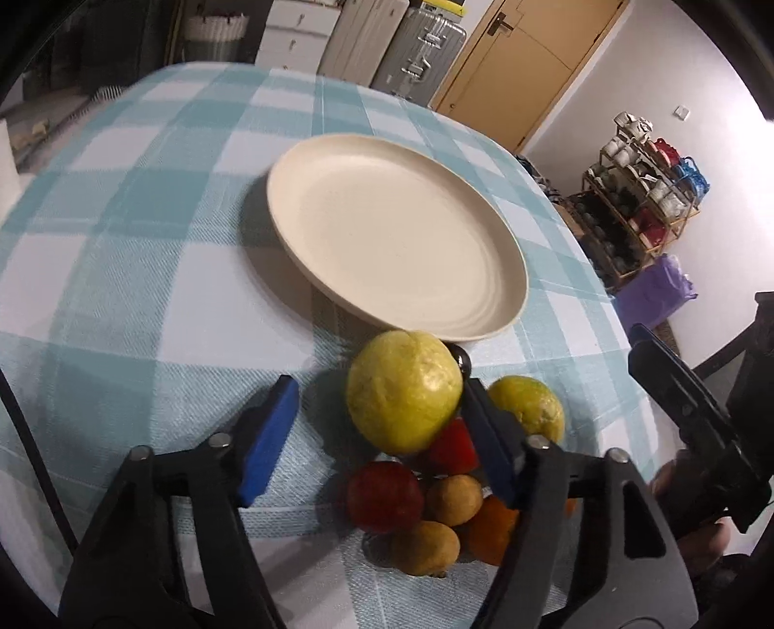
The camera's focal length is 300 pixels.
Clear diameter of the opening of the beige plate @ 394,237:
7 in
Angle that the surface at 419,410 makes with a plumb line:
57°
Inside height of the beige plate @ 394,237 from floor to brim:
1 in
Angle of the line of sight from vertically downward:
40°
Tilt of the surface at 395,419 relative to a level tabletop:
49°
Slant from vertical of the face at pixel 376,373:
36°
